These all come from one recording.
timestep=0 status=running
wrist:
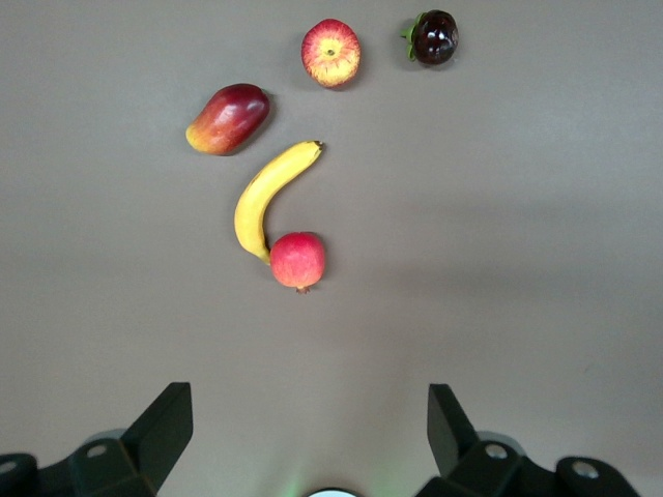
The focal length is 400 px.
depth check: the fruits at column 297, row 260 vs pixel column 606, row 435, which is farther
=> pixel column 606, row 435
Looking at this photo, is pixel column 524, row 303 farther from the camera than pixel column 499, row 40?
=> yes
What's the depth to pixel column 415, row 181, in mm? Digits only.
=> 570
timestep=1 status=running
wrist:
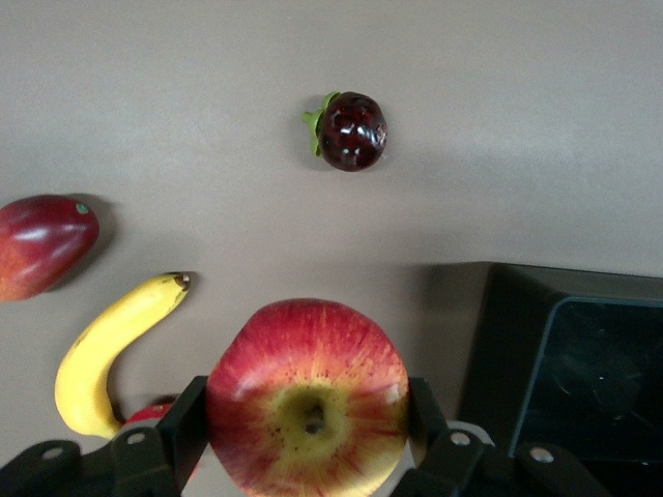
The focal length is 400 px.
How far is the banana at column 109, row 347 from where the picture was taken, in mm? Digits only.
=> 348
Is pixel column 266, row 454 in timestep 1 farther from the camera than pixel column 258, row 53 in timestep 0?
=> no
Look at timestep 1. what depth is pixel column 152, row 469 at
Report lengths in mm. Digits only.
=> 93
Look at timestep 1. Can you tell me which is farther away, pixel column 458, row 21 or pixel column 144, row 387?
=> pixel column 144, row 387
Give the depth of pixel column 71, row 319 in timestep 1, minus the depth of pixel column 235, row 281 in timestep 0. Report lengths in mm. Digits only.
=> -246
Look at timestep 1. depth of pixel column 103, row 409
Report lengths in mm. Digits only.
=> 377
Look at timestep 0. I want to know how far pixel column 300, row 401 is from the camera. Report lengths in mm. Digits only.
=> 666
